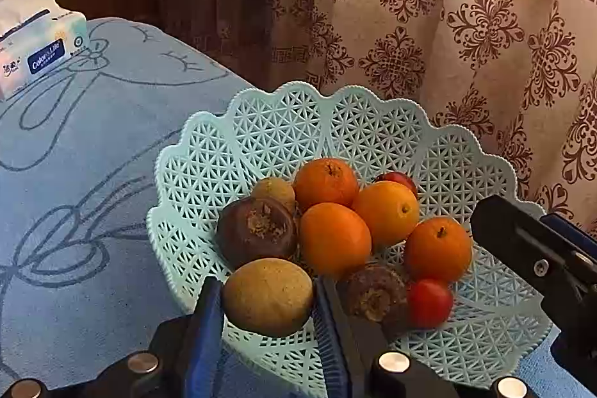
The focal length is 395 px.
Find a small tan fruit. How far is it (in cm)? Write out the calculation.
Location: (273, 189)
Edge pixels: (256, 183), (295, 200)
Apparent size = sqrt((295 - 256)^2 + (200 - 183)^2) = 43 px
Physical size: about 2.4 cm
Distance = focal length * physical size / apparent size = 395 * 2.4 / 43 = 22.0 cm
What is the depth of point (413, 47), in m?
0.658
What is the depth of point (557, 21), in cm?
33.8
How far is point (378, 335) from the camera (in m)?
0.088
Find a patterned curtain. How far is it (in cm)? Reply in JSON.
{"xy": [559, 52], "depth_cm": 34.8}
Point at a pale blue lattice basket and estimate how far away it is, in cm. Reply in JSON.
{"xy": [271, 136], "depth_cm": 25.9}
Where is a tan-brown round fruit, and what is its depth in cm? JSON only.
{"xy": [268, 296], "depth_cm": 11.0}
